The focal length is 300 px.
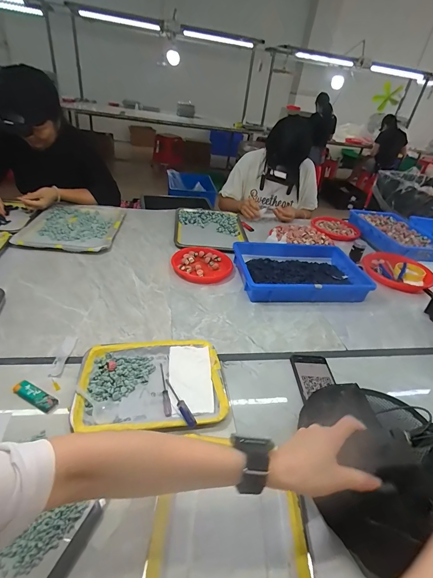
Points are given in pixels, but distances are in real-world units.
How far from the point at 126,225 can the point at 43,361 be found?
694mm

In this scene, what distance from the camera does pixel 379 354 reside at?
707 millimetres

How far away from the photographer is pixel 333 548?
38.1 centimetres

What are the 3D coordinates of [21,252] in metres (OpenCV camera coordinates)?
(-0.589, -0.110, 0.903)

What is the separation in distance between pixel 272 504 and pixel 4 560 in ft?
1.069

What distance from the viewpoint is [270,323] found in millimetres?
755

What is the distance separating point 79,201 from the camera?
1.190m

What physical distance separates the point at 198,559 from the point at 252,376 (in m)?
0.295

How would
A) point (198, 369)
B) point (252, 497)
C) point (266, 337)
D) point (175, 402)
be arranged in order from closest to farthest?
point (252, 497) → point (175, 402) → point (198, 369) → point (266, 337)

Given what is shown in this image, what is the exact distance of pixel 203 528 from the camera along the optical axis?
38.6cm

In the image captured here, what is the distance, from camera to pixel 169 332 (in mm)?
678

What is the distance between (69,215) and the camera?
1.152 metres

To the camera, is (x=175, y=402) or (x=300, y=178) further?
(x=300, y=178)

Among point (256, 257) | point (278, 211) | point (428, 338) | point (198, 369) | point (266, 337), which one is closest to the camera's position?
point (198, 369)

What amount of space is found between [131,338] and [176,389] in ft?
0.555

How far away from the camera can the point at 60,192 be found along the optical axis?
3.761ft

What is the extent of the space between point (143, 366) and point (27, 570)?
30.6cm

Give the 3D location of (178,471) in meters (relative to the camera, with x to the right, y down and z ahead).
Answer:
(-0.037, 0.180, 0.296)

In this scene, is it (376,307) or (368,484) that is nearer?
(368,484)

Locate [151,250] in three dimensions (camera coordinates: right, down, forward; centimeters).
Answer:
(-21.1, -12.3, 96.7)

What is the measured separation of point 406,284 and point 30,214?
4.486ft

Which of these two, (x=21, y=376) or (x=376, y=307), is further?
(x=376, y=307)

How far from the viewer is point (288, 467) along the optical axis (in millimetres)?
310
